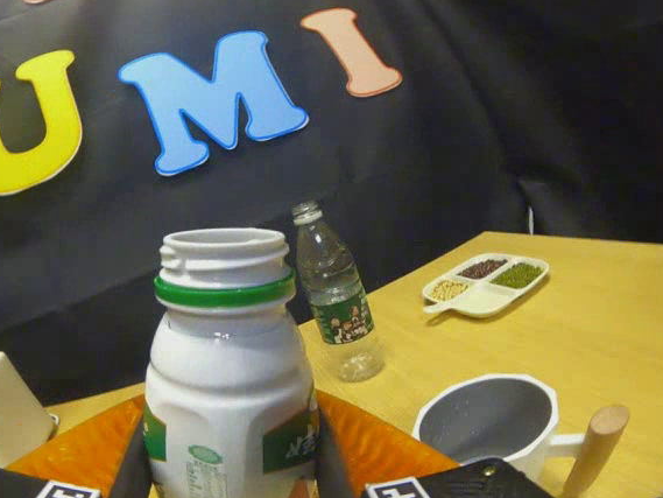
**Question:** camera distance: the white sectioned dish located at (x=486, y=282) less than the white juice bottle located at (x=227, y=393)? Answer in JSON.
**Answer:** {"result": false}

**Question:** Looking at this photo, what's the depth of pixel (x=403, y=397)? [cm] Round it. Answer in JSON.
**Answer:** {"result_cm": 34}

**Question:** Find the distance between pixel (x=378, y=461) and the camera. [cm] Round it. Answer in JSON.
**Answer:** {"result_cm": 9}

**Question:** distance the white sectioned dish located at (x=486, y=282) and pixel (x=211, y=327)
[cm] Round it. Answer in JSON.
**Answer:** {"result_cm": 50}

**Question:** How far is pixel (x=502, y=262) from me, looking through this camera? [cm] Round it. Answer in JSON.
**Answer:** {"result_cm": 58}

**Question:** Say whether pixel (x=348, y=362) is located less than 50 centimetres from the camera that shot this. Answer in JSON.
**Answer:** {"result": true}

